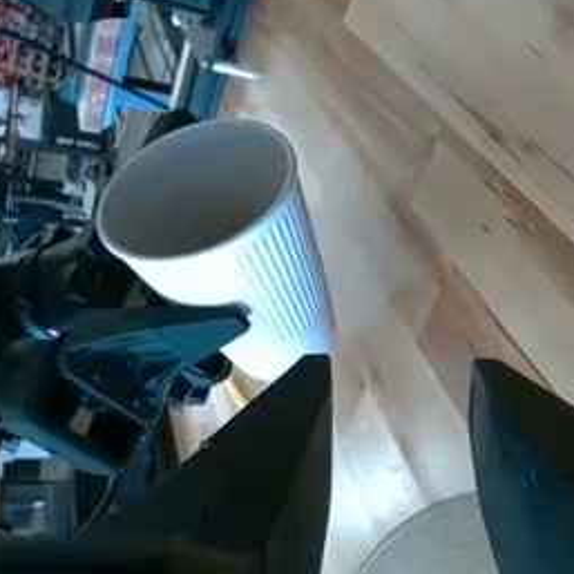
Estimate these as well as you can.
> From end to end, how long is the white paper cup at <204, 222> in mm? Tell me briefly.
The actual length of the white paper cup at <204, 222> is close to 111 millimeters.
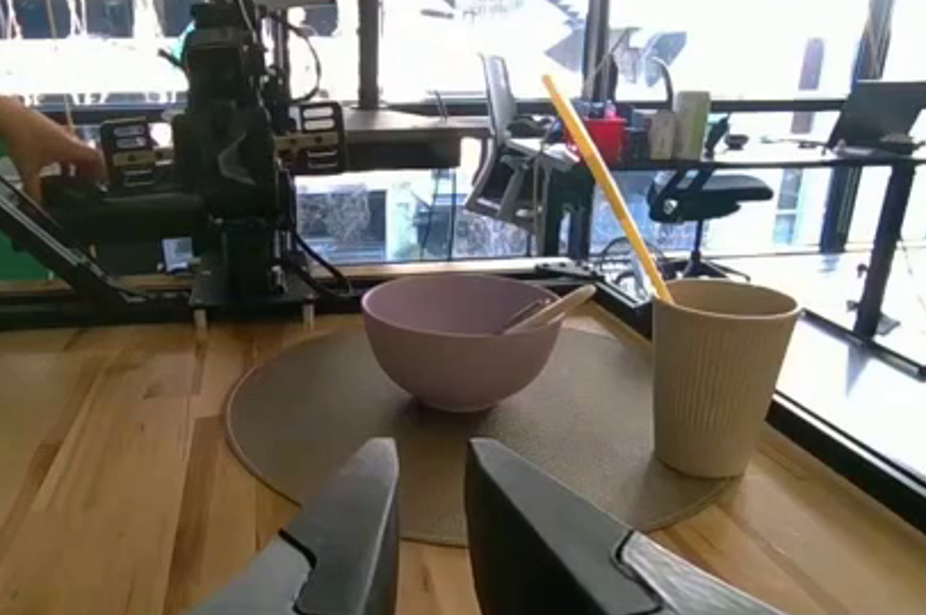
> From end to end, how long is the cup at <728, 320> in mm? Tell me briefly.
The actual length of the cup at <728, 320> is close to 123 millimeters.
